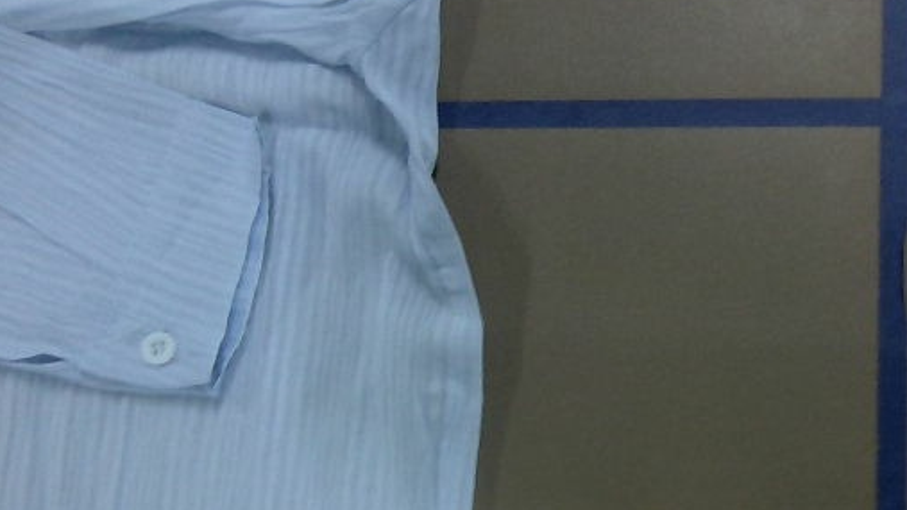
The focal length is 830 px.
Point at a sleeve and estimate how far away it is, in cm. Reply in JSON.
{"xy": [129, 185], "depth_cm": 30.4}
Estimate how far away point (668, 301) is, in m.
0.281
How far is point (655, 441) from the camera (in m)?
0.278
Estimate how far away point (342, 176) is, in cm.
29.5
